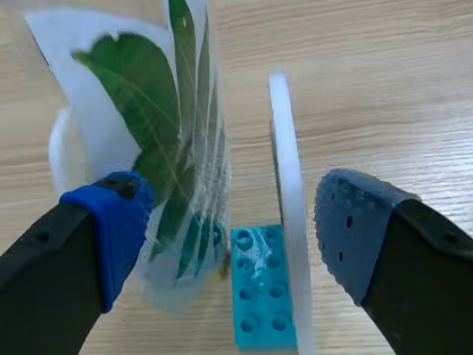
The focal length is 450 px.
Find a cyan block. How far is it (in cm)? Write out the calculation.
Position in the image: (260, 290)
Opposite edges: (257, 226), (266, 349)
Size in the image = √((266 − 257)² + (349 − 226)²) = 123 px
True size ≈ 6.2 cm
Distance = focal length × true size ÷ size in the image = 450 × 6.2 ÷ 123 = 22.7 cm
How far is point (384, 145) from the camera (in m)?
0.284
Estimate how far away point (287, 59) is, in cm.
33.7
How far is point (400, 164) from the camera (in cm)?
27.5
